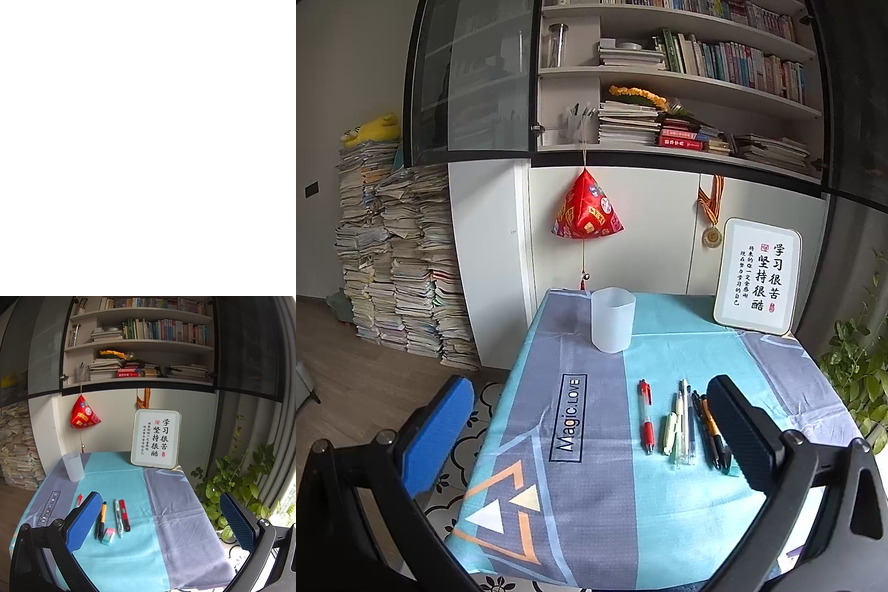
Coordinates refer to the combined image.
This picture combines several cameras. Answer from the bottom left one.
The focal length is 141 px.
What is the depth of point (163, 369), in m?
0.891
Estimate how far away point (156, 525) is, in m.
0.320
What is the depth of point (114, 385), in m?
0.736
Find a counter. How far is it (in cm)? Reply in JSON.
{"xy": [185, 524], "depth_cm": 32.8}
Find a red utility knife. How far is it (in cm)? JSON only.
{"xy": [124, 515], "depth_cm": 33.8}
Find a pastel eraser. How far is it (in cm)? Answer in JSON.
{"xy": [108, 535], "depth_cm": 27.1}
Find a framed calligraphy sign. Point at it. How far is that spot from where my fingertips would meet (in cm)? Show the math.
Where the fingertips would meet: pixel (162, 490), depth ≈ 12.9 cm
Framed calligraphy sign: pixel (156, 439), depth ≈ 56.4 cm
Ahead = object depth - fingertip depth = 56.4 - 12.9 = 43.5 cm
Right of the fingertips ≈ -2.3 cm
Down from the fingertips ≈ -8.7 cm
Total distance = √(ahead² + right² + down²) = √(43.5² + (-2.3)² + (-8.7)²) = 44.4 cm
